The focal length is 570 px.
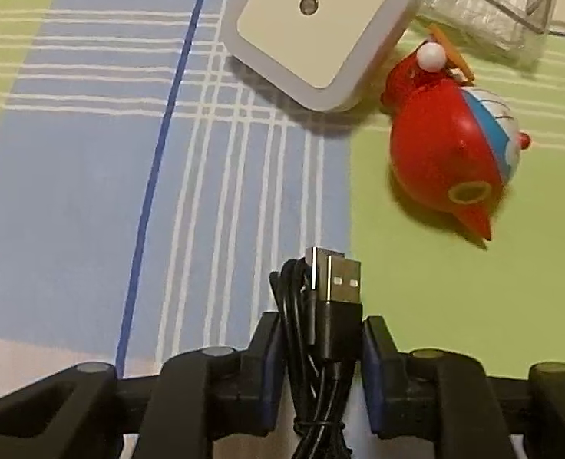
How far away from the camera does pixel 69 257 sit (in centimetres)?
18.4

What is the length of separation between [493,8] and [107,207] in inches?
6.87

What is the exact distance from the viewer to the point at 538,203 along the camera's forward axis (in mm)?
200

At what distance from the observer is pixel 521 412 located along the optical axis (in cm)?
9.1

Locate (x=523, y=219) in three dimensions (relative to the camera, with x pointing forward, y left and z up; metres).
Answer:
(0.197, -0.087, 0.003)

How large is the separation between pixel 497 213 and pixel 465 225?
2.0 centimetres

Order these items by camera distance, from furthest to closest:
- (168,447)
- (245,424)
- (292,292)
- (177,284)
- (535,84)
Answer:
(535,84)
(177,284)
(292,292)
(245,424)
(168,447)

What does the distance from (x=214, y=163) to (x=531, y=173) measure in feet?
0.392

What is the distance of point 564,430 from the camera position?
2.87 inches

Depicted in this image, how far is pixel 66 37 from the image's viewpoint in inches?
9.01

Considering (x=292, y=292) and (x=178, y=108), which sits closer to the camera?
(x=292, y=292)

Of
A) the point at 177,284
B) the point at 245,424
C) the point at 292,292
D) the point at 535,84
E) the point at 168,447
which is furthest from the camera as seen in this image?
the point at 535,84

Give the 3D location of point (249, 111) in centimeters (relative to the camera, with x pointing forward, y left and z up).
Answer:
(21.3, 1.3, 4.4)

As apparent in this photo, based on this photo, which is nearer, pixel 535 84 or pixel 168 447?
pixel 168 447

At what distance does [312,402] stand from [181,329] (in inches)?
2.29

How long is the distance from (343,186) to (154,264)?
0.070 meters

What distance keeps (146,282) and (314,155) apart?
74 mm

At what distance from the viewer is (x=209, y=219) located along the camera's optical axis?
192 millimetres

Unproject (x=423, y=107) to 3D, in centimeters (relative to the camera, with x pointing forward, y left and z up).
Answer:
(17.2, -4.3, 3.8)

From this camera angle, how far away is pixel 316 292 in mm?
143

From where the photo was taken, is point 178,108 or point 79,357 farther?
point 178,108

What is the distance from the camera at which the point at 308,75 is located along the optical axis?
0.194 meters

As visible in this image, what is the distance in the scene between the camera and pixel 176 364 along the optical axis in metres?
0.099
